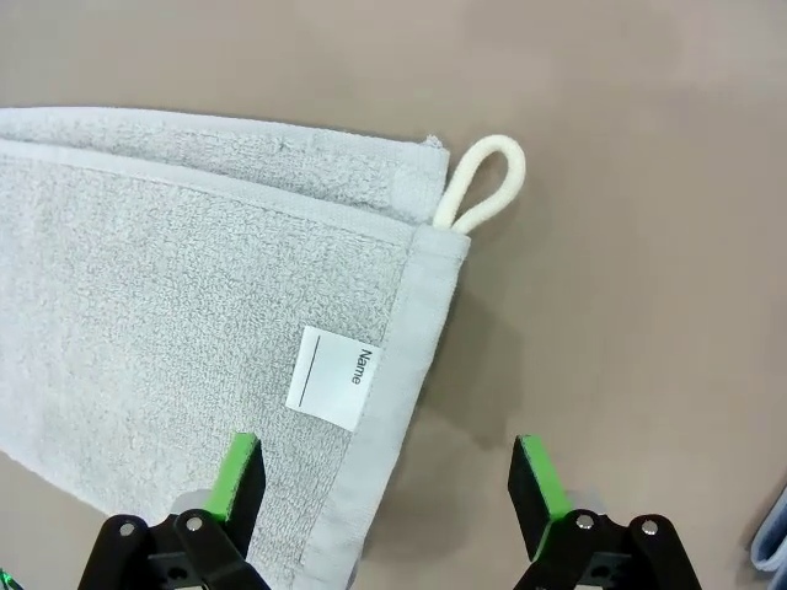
the white label at pixel (x=335, y=365) measured width: 2.7 centimetres
sensor-to-towel at pixel (x=170, y=291) distance: 15.3 centimetres
depth to the white label at pixel (x=335, y=365): 15.3 centimetres
